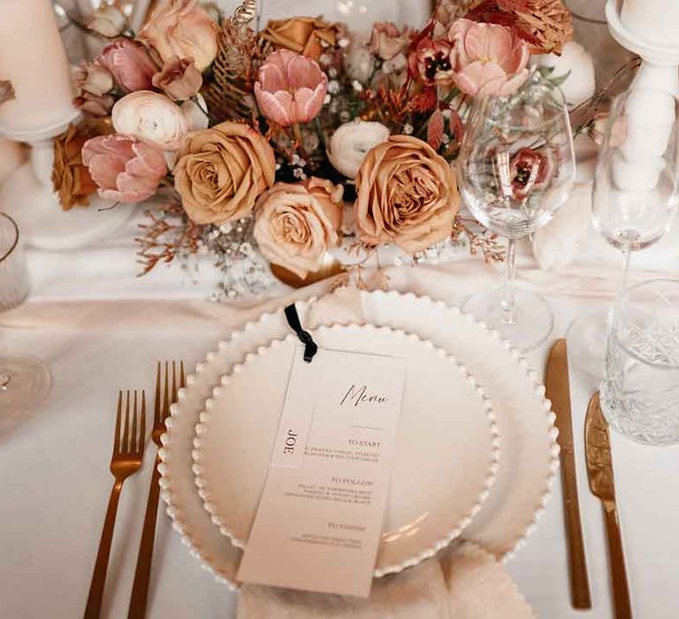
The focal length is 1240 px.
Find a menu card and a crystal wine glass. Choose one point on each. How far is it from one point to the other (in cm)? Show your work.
Menu card: at (328, 476), depth: about 87.2 cm
Crystal wine glass: at (516, 192), depth: about 92.1 cm
Difference in the image plane: about 24.8 cm
Depth difference = 92.1 - 87.2 = 4.9 cm
Straight-line distance = sqrt(difference in the image plane^2 + depth difference^2) = sqrt(24.8^2 + 4.9^2) = 25.3 cm
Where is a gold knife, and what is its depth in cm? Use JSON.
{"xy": [568, 474], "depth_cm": 87.5}
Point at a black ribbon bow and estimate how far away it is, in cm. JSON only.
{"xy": [301, 332], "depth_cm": 94.5}
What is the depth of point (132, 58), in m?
0.943
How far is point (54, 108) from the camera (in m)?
1.066
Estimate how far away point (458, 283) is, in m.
1.034
